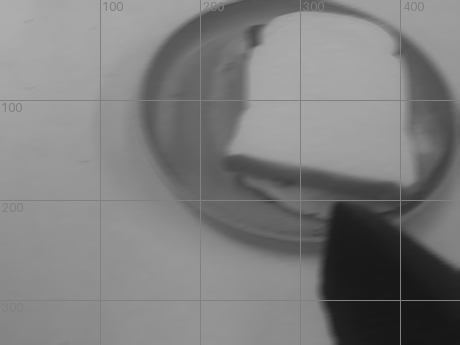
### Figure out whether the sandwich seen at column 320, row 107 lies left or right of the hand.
Going by the photo, right.

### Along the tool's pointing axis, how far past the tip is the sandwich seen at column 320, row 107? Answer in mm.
Roughly 250 mm.

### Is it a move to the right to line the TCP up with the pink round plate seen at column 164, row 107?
yes

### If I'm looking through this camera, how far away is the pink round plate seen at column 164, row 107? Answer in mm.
It's about 447 mm away.

